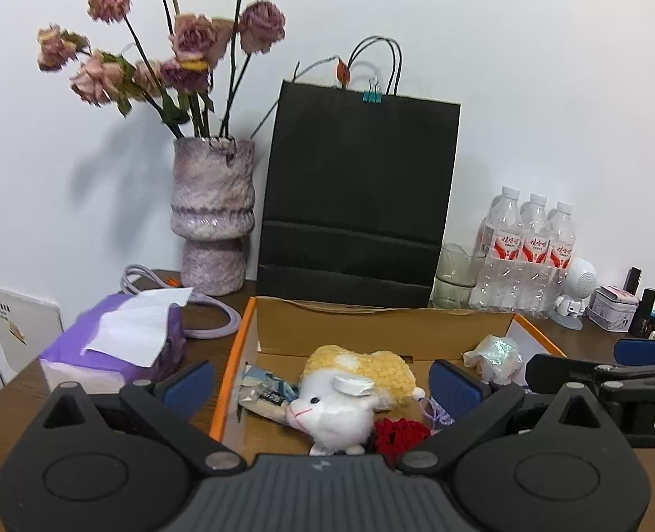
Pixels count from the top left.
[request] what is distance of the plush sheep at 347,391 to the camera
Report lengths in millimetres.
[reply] 222
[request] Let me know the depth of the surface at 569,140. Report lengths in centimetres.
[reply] 49.3
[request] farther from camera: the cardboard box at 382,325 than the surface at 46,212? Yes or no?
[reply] no
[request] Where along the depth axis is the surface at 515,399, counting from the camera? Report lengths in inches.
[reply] 3.1
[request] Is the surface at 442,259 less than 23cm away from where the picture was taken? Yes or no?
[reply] no
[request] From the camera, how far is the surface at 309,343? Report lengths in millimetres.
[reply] 372
